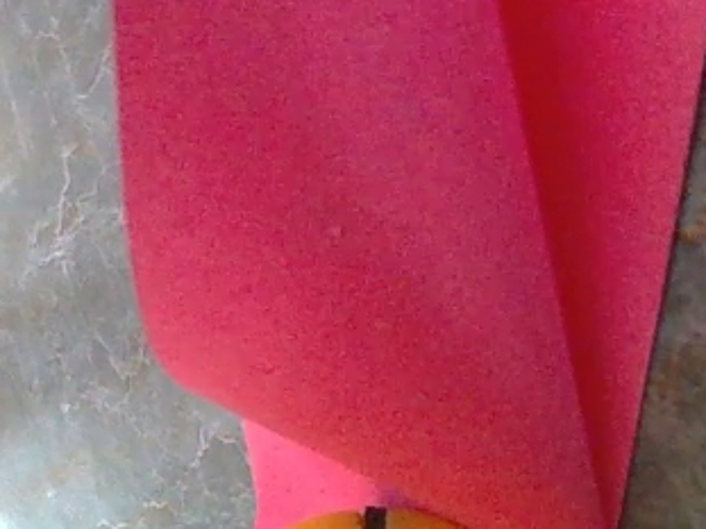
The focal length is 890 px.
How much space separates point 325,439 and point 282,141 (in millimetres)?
26

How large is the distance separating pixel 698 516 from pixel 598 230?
0.074 ft

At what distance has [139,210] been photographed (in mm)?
64

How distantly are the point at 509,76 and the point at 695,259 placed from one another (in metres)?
0.019

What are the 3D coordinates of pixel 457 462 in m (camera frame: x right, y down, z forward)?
(0.008, 0.016, 0.072)

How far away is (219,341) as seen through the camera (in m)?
0.069

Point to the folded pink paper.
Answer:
[330,96]

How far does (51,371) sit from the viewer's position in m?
0.200

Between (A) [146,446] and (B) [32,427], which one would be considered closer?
(A) [146,446]

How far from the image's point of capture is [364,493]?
0.311 feet

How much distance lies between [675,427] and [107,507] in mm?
148

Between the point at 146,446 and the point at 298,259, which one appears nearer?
the point at 298,259

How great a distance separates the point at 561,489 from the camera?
0.072 m

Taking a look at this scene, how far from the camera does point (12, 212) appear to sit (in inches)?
7.84

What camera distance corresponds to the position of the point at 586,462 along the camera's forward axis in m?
0.072

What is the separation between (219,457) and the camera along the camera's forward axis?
13.6cm

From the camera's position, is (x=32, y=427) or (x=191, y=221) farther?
(x=32, y=427)

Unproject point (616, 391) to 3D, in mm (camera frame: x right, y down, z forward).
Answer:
(20, 10, 69)
